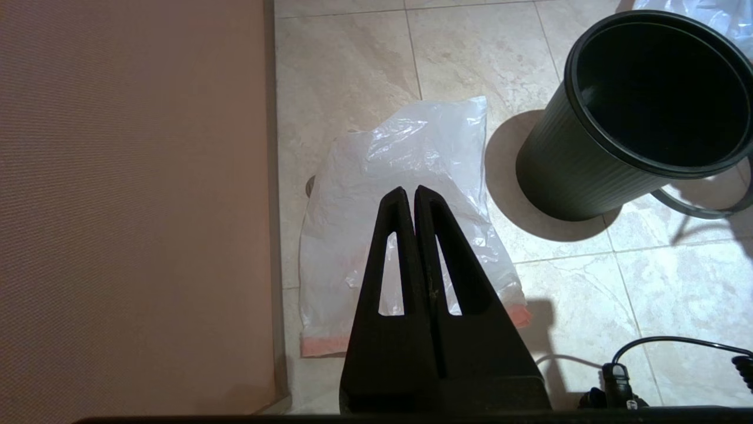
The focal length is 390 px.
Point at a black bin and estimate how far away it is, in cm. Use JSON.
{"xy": [644, 125], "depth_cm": 65.1}
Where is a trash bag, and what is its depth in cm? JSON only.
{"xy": [422, 149], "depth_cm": 54.6}
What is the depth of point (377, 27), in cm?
87.0
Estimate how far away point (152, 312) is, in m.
0.290
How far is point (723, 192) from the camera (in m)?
0.735
